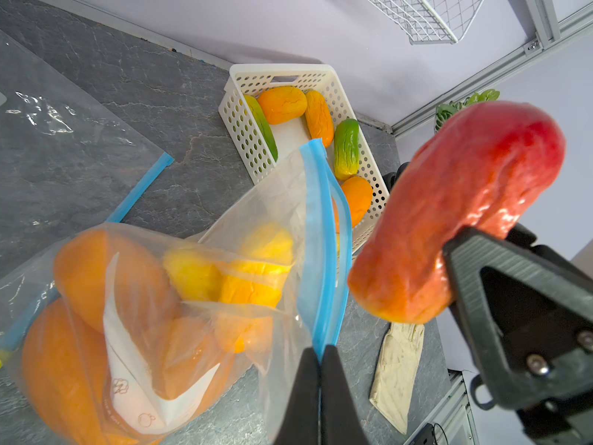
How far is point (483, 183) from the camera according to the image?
78 millimetres

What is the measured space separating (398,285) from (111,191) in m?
0.34

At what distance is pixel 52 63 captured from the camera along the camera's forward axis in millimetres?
310

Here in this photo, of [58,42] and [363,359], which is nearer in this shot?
[58,42]

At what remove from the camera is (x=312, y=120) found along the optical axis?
1.629 feet

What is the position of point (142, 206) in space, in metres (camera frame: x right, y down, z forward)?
(-0.193, -0.019, 0.330)

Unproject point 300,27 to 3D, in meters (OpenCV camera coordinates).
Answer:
(0.008, -0.323, 0.438)

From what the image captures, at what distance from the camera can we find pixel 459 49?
54.0cm

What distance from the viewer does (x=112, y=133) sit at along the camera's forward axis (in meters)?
0.33

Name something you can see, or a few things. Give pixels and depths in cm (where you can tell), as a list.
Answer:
- clear zip-top bag [193,308]
- white perforated basket [239,115]: 38.9 cm
- mango [454,215]: 8.6 cm

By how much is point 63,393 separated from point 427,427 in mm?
668

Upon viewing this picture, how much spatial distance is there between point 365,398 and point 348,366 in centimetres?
7.0

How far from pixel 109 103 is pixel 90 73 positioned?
38 millimetres

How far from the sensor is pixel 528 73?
1.845 ft

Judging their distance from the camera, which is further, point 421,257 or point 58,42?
point 58,42

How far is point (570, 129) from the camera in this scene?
20.20 inches

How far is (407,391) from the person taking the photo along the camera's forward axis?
0.54m

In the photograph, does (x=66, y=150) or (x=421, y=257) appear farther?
(x=66, y=150)
